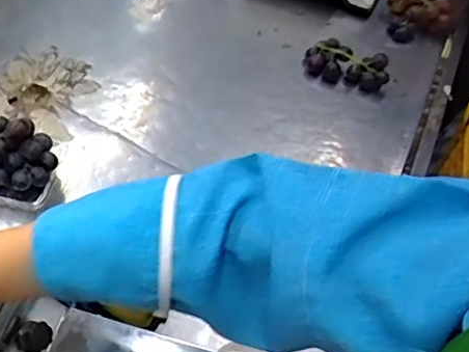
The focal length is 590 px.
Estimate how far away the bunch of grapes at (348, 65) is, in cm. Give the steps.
Opposite edges: (304, 53), (389, 79)
Physical span ≈ 13.6 cm
Apparent span = √((389 − 304)² + (79 − 53)²) = 89 px
Depth = focal length × physical span / apparent span = 590 × 13.6 / 89 = 90.2 cm
